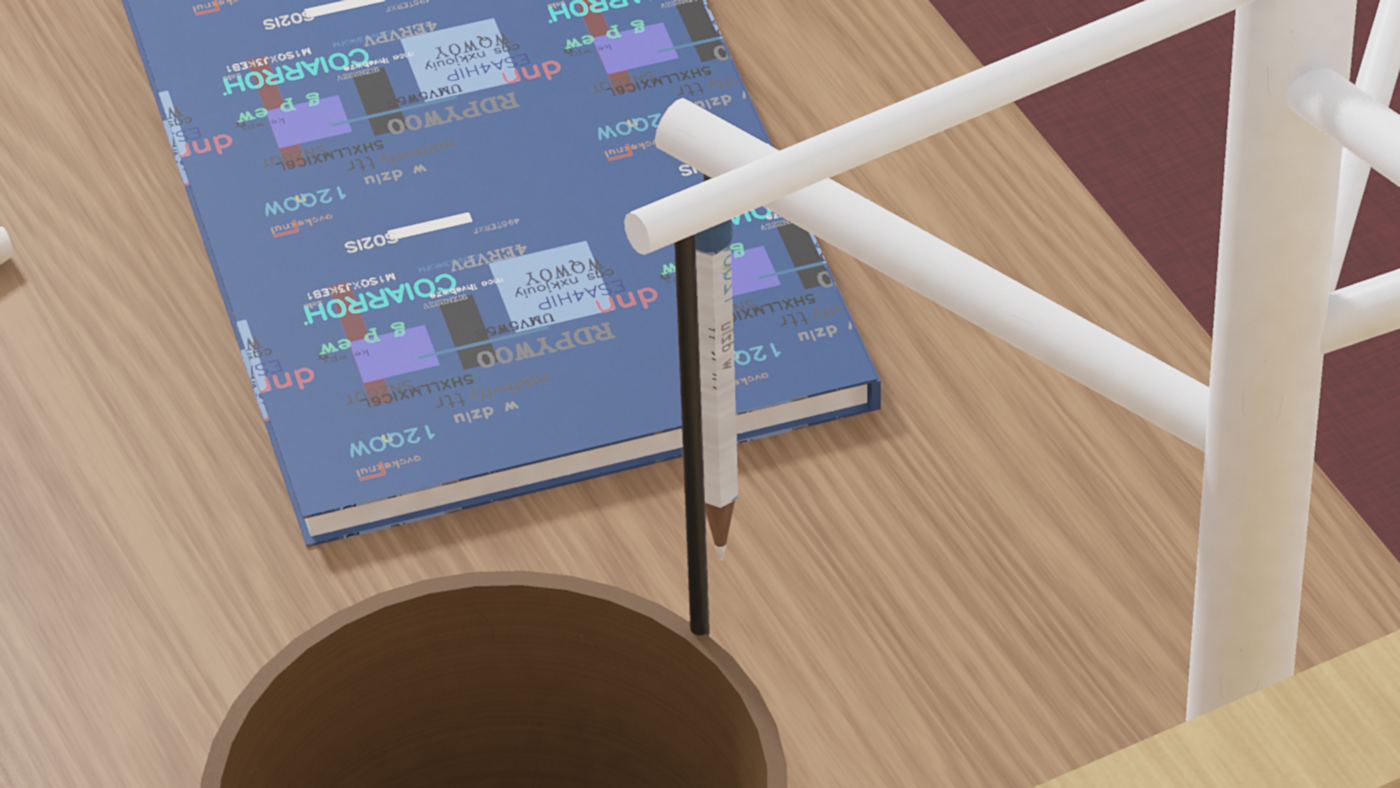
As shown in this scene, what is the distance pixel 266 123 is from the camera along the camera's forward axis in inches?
44.66

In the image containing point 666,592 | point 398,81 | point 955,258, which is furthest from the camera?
point 398,81

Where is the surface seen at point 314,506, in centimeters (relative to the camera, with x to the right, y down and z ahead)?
(-8.2, 2.4, 105.2)

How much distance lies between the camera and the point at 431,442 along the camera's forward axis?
3.491 ft

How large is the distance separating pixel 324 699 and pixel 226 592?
275mm

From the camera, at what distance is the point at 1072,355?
84.7 centimetres

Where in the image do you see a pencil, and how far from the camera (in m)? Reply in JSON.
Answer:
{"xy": [717, 378], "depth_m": 0.924}

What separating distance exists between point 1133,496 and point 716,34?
0.16m

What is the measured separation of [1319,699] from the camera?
0.61 metres

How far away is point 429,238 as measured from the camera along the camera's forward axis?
3.632 feet

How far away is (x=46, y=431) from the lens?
3.553 feet

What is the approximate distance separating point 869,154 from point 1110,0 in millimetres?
1871

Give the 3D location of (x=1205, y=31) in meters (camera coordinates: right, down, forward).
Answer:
(0.260, -0.186, 2.553)

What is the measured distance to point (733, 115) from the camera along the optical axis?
1.13 meters

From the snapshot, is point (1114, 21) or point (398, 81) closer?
point (1114, 21)

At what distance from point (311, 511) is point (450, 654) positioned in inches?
10.64

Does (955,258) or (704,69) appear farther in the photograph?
(704,69)

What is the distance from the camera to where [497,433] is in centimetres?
106.5
